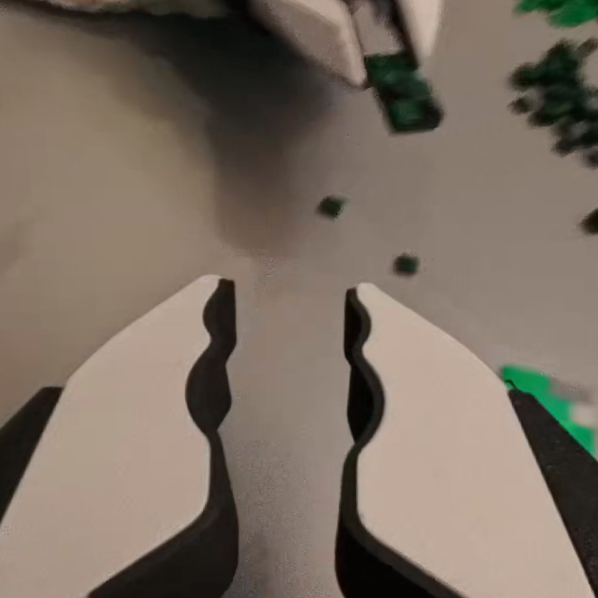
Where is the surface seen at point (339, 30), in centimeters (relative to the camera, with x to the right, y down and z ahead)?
(1.3, -8.6, 19.3)

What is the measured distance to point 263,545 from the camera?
176 mm

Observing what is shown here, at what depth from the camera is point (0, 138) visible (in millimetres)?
249

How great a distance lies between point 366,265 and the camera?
240 millimetres

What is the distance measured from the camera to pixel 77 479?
0.247ft

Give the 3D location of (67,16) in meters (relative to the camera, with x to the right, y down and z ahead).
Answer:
(-0.119, -0.141, 0.297)

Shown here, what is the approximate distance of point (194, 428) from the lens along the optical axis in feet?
0.274

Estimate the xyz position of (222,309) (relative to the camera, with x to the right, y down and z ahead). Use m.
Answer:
(-0.017, 0.003, 0.123)

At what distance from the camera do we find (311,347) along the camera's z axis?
8.51 inches

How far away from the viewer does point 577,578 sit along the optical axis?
65 mm

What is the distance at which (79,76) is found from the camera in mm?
276

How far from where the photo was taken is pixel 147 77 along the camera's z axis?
0.924 ft
